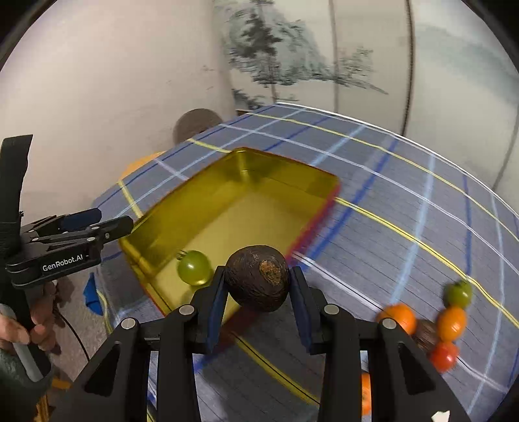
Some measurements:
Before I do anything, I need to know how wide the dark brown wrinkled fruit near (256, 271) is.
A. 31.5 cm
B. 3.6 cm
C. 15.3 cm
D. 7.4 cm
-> B
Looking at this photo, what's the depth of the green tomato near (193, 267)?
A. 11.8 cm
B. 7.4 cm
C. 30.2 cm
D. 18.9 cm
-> D
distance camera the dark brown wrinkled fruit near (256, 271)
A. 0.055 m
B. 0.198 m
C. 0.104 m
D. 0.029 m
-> C
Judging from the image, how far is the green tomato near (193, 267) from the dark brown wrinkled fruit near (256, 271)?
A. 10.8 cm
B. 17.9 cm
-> A
